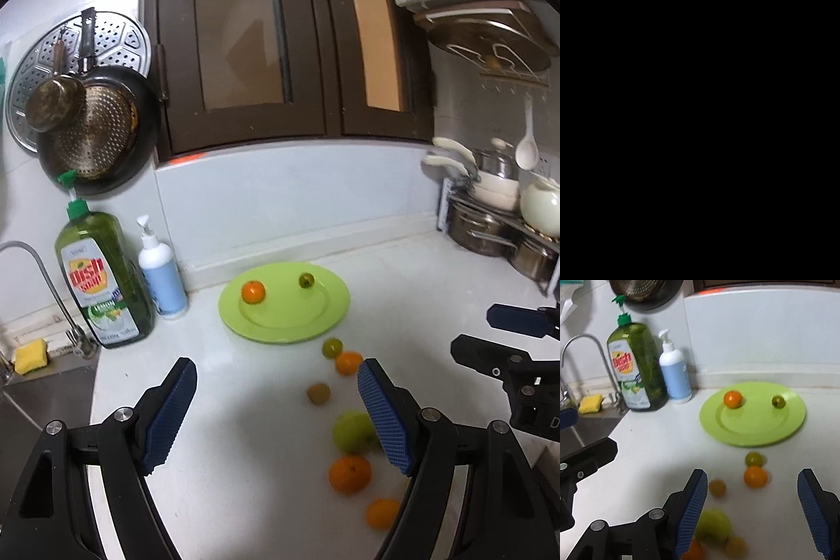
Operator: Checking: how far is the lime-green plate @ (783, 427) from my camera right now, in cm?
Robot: Approximately 36.9 cm.
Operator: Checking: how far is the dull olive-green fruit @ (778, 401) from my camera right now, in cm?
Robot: Approximately 41.9 cm.
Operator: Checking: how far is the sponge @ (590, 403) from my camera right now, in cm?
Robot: Approximately 66.1 cm.
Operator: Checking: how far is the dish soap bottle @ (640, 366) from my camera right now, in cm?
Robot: Approximately 46.9 cm.
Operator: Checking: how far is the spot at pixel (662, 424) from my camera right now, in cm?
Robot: Approximately 48.8 cm.
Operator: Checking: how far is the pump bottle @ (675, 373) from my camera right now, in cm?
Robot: Approximately 48.8 cm.
